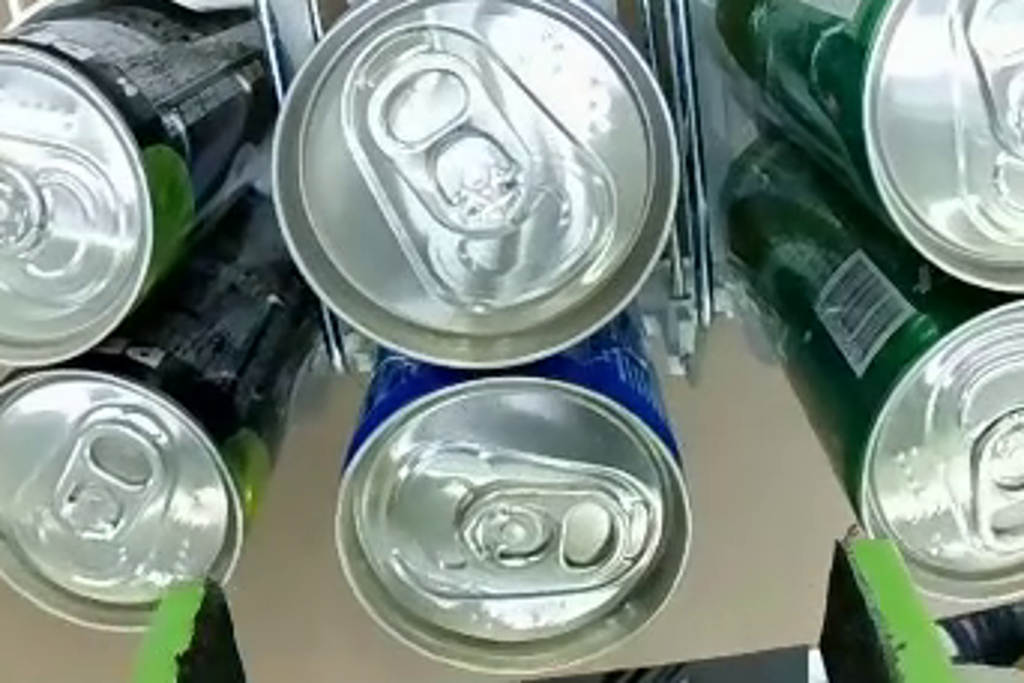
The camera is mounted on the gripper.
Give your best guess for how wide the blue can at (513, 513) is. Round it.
5 cm
